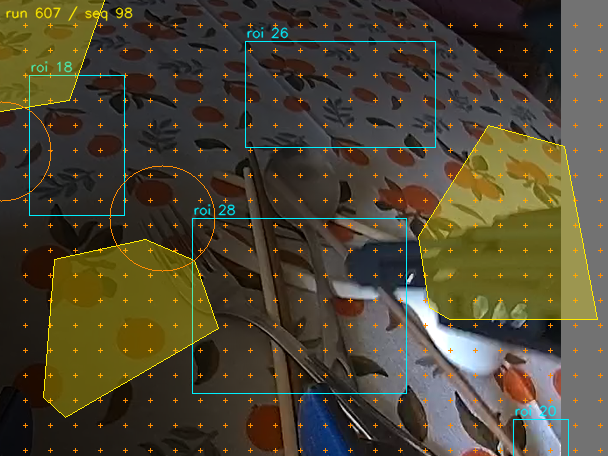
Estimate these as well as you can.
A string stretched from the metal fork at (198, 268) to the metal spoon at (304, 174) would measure 0.09 m.
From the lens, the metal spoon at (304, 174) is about 0.30 m away.
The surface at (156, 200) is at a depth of 0.28 m.
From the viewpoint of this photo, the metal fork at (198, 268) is 0.26 m away.
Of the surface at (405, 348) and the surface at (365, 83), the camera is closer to the surface at (405, 348).
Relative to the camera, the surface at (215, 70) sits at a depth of 0.40 m.
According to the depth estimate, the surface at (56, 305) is 0.22 m from the camera.
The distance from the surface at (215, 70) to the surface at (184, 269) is 0.20 m.
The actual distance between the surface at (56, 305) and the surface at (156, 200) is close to 0.08 m.
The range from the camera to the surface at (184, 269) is 0.25 m.
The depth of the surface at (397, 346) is 0.25 m.
